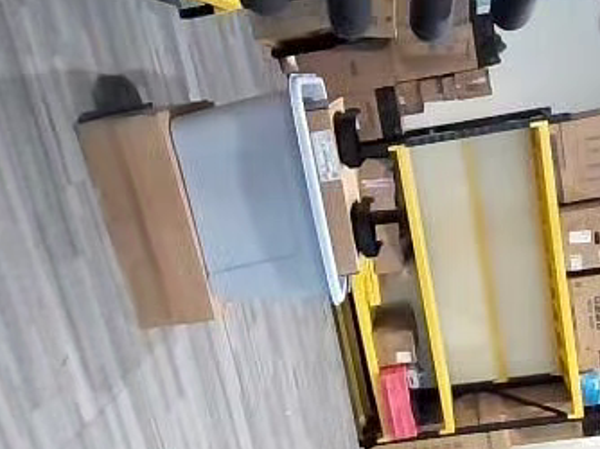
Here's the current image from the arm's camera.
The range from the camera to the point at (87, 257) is 109.4 centimetres.
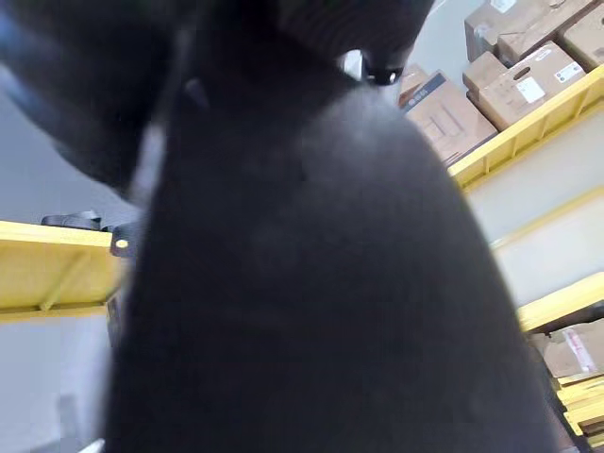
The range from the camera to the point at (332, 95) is 6.9 centimetres.
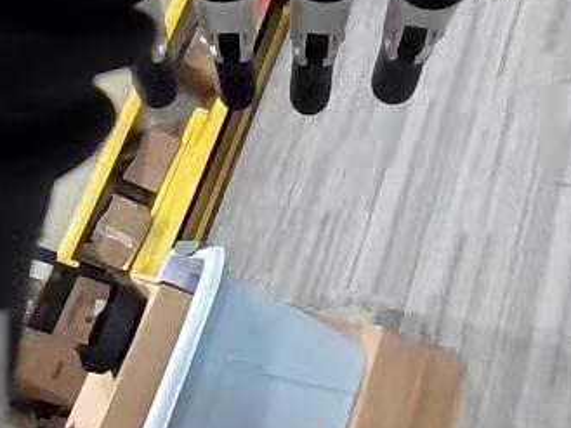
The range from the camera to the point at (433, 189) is 104.6 centimetres.
